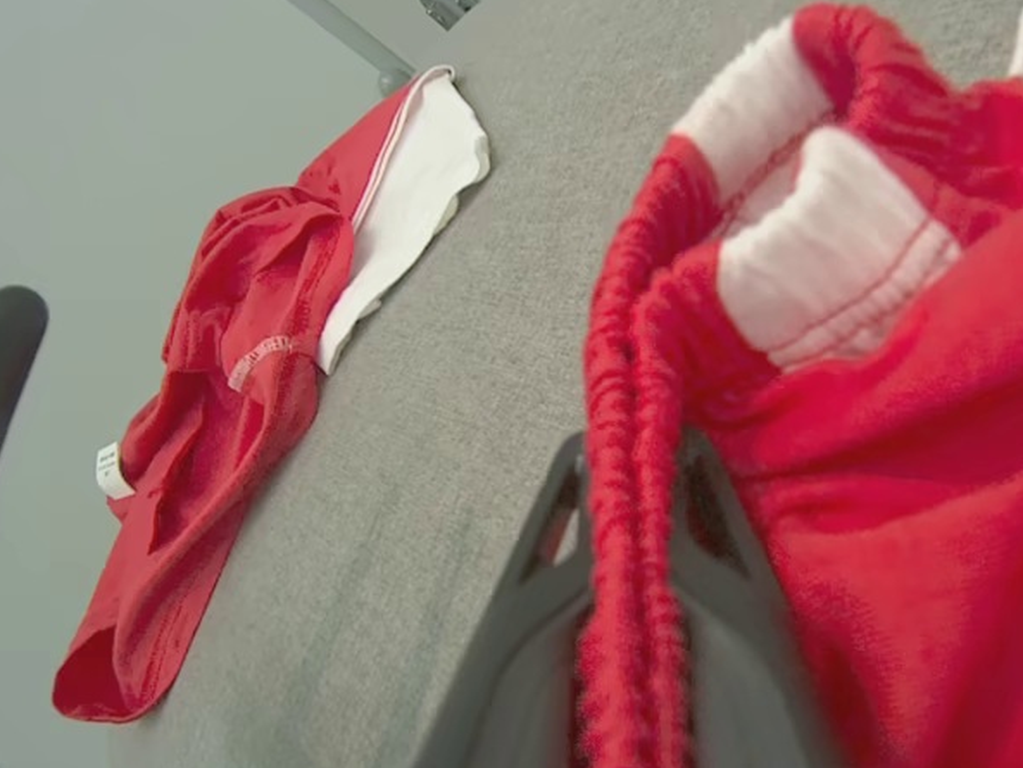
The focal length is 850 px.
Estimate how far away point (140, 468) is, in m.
0.43
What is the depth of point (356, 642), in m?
0.25
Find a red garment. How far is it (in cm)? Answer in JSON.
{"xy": [252, 359], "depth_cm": 36.3}
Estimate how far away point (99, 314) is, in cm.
85.6
